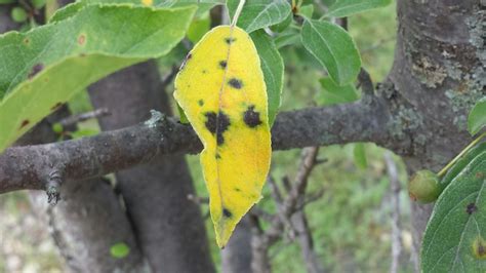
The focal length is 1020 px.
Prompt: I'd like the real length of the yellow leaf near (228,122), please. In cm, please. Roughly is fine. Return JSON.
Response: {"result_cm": 8}

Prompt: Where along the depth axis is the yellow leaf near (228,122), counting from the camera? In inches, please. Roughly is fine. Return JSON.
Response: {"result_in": 14}

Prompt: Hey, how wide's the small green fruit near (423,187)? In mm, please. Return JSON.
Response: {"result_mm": 14}

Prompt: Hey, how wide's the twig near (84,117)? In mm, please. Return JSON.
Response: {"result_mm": 4}

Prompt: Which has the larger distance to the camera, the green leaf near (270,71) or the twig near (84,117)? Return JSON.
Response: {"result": "twig"}

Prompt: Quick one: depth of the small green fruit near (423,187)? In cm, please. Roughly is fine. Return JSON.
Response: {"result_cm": 42}

